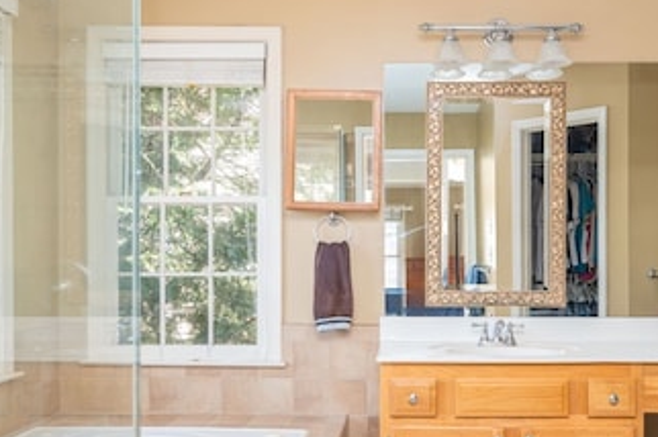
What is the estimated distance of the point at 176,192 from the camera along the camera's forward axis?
3251 mm

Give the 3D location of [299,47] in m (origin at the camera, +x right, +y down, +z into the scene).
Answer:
(-0.12, -0.75, 3.20)

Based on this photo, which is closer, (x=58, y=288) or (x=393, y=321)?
(x=58, y=288)

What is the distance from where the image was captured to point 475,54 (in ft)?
10.3

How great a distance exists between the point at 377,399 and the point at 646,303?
1254 millimetres

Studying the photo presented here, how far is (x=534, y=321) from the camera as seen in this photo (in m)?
3.02

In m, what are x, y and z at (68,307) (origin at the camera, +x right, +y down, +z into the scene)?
(-0.39, 0.14, 1.10)

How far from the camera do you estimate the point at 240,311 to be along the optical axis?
3.19 meters

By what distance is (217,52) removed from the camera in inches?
127

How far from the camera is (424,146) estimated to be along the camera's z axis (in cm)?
312

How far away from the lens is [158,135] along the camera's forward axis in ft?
10.8

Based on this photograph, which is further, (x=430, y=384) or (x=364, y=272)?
(x=364, y=272)

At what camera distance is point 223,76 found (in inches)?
127

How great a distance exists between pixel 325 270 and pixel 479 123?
939 mm

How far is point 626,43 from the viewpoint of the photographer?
10.1 feet

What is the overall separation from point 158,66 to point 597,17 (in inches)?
77.2

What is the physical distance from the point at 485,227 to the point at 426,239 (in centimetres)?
27

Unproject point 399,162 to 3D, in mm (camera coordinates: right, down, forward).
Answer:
(318, -245, 3126)

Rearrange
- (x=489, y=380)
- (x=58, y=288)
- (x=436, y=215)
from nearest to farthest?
(x=58, y=288)
(x=489, y=380)
(x=436, y=215)

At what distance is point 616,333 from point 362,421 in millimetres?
1176

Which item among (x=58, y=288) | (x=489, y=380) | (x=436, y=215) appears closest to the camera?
(x=58, y=288)

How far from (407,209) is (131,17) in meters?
2.08

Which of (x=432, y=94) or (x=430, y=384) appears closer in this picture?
(x=430, y=384)
